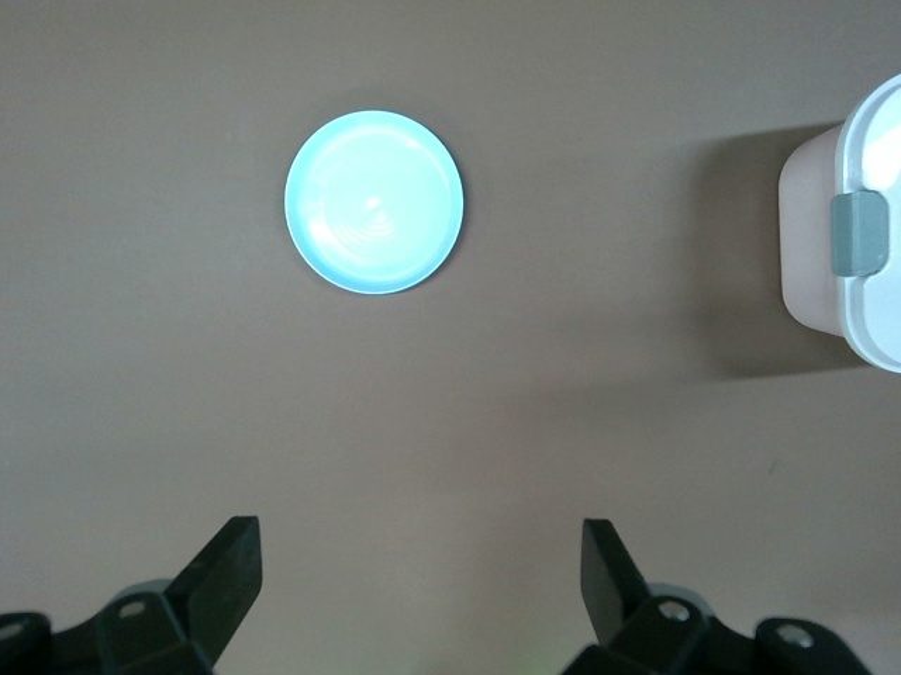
Compare the depth of the white box near (867, 224) and the blue plate near (373, 200); which is closer to the camera?
The white box.
What would you say the width of the blue plate near (373, 200) is?
~18.6cm.
